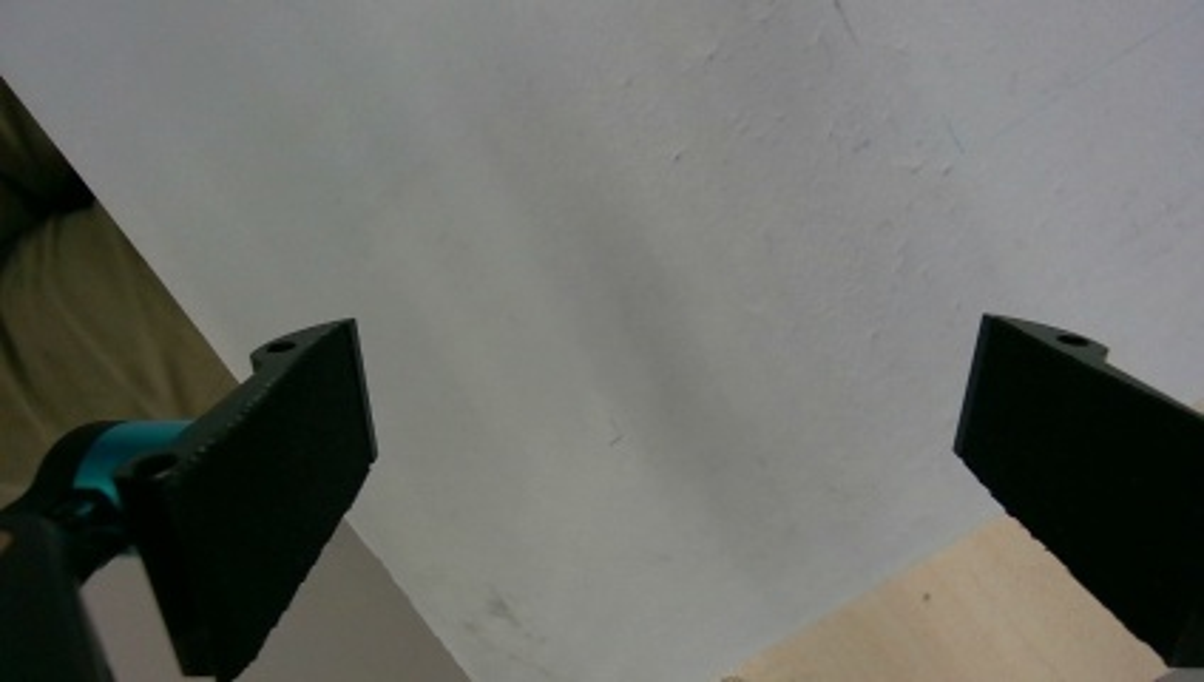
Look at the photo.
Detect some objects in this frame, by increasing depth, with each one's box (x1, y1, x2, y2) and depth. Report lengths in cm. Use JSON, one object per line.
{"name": "light wooden board", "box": [727, 517, 1164, 682], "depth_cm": 23.5}
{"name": "olive green fabric", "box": [0, 82, 233, 506], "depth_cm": 32.8}

